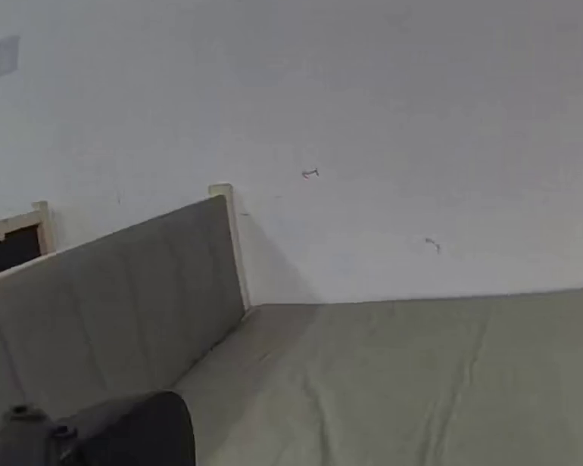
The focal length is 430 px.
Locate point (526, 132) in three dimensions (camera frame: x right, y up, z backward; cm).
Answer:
(61.1, 26.8, -99.2)

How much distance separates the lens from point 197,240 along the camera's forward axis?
1118 millimetres

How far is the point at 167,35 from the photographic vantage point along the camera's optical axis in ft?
4.213

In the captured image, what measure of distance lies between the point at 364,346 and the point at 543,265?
56.3 centimetres

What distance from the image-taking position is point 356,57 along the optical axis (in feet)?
3.619

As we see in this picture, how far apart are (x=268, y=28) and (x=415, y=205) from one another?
0.666 metres

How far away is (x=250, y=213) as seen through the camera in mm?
1318

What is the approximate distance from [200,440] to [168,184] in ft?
2.864

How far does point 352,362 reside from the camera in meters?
0.920

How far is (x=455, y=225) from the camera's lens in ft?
3.676

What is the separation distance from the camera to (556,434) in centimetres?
53.8

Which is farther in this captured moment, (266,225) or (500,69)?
(266,225)

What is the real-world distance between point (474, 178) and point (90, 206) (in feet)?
4.368

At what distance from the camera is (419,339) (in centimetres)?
96.1

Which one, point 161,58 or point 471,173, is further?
point 161,58

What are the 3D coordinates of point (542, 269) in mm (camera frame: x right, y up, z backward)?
(696, -116, -1064)

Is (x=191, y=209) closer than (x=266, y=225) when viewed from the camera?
Yes

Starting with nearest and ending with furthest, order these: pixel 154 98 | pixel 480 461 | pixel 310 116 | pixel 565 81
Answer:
pixel 480 461, pixel 565 81, pixel 310 116, pixel 154 98

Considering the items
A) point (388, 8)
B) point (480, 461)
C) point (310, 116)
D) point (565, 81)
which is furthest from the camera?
point (310, 116)

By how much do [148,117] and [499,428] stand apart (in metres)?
1.308

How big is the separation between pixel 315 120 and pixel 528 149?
596mm

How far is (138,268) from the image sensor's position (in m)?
0.891

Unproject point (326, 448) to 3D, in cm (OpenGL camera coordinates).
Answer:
(3.9, -35.2, -65.7)
